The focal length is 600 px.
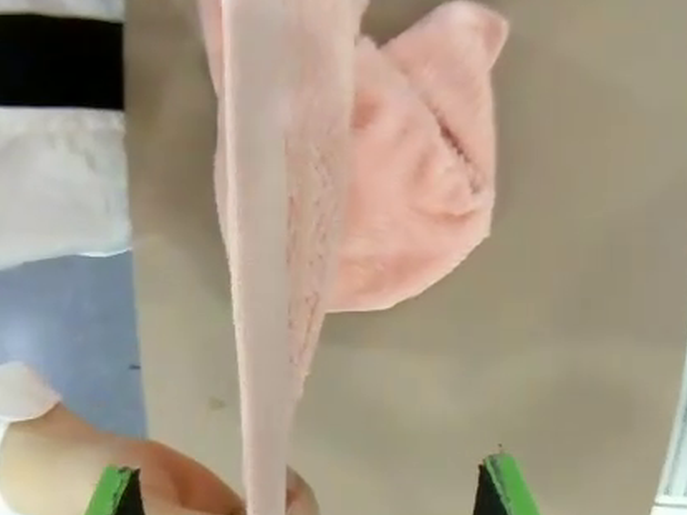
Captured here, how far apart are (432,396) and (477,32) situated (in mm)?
352

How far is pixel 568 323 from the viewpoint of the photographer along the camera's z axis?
53.7 centimetres

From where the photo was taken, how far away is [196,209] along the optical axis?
62.7 cm

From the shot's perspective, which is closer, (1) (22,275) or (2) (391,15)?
(2) (391,15)

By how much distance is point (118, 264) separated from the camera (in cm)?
171.6

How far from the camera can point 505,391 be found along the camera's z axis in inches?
22.25

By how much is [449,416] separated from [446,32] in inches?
14.52

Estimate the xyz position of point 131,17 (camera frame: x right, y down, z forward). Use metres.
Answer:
(-0.234, -0.275, 0.612)

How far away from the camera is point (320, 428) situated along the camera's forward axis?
0.629 meters

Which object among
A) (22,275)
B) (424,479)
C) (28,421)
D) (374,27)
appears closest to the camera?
(28,421)

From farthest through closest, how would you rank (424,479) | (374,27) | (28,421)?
(424,479) → (374,27) → (28,421)

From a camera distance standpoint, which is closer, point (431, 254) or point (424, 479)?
point (431, 254)

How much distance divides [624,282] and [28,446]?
1.627 ft

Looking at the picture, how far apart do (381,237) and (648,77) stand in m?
0.292

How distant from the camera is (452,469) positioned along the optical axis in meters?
0.595

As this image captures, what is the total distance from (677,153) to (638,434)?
27.4 centimetres

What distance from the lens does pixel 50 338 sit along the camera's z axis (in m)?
1.845

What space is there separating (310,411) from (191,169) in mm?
289

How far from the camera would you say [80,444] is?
0.891ft

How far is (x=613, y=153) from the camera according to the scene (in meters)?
0.501

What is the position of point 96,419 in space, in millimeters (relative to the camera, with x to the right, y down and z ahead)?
(-828, 537, 1848)

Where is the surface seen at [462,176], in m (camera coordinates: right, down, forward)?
(0.102, -0.070, 0.507)

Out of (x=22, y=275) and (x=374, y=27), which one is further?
(x=22, y=275)
